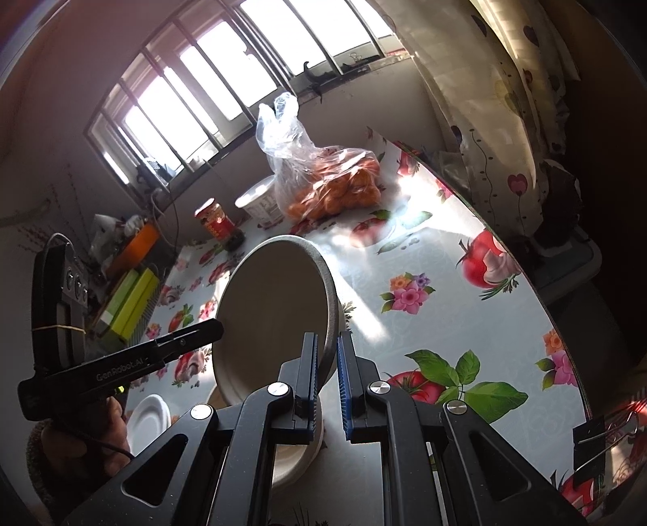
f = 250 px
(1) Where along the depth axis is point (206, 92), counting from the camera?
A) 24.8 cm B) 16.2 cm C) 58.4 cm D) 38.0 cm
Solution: C)
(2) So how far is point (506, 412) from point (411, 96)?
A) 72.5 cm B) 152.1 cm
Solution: A)
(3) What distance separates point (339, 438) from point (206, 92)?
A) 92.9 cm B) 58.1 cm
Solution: A)
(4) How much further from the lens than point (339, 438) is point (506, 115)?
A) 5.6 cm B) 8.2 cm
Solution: B)
